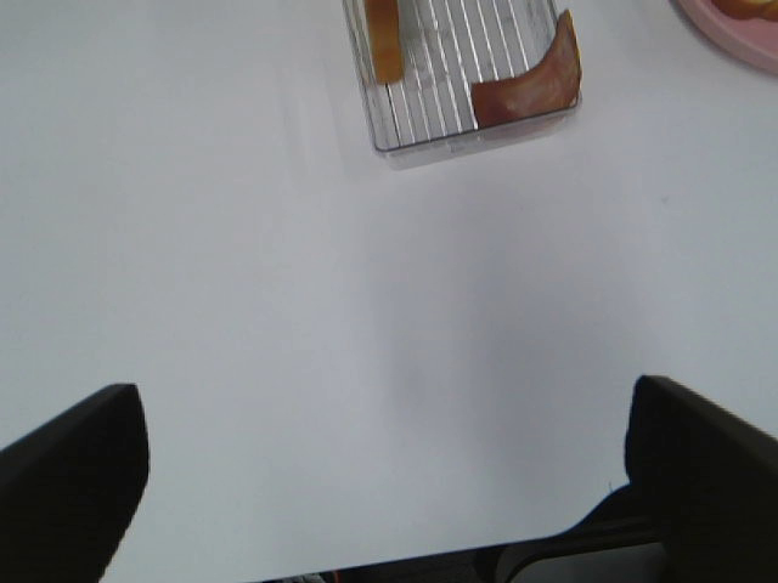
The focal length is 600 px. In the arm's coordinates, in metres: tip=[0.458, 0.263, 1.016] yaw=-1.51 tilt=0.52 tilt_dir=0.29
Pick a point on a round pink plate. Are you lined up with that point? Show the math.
Round pink plate: at (749, 39)
Spot straight below the gripper: (431, 372)
Error right in the image ≈ 0.206 m
Error up in the image ≈ 0.218 m
Image right, in the arm's axes = (cos(yaw), sin(yaw)) = (cos(-1.51), sin(-1.51)) = (0.061, -0.998)
Image up, in the arm's axes = (-sin(yaw), cos(yaw)) = (0.998, 0.061)
Move = error right · image right + error up · image up = 0.206 · (0.061, -0.998) + 0.218 · (0.998, 0.061) = (0.230, -0.192) m
Goal = tip + move = (0.458, 0.263) + (0.230, -0.192) = (0.688, 0.071) m
Length of the move = √(0.230² + (-0.192)²) = 0.300 m
Lined up (within 0.02 m)? 0.300 ≥ 0.02, so no
